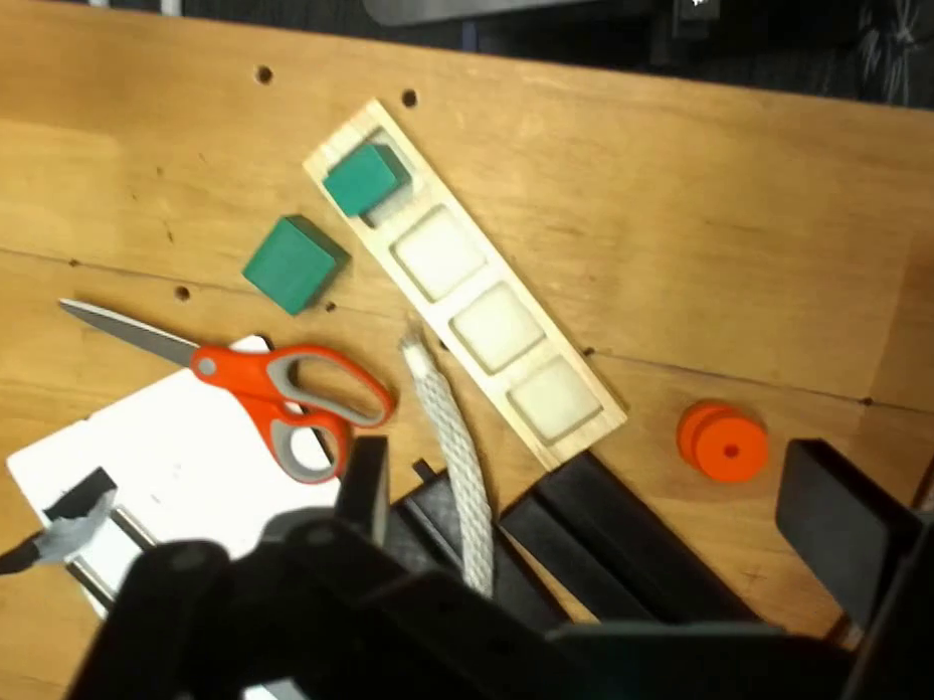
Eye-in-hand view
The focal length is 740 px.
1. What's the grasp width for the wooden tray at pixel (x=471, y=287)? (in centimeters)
About 5.5cm
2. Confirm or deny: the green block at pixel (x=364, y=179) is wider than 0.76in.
Yes
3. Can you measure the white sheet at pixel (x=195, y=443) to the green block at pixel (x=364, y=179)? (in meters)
About 0.200m
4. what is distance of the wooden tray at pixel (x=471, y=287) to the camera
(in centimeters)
About 39.7cm
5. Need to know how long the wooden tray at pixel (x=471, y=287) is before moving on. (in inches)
About 8.6in
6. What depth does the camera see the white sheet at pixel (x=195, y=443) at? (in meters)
About 0.456m
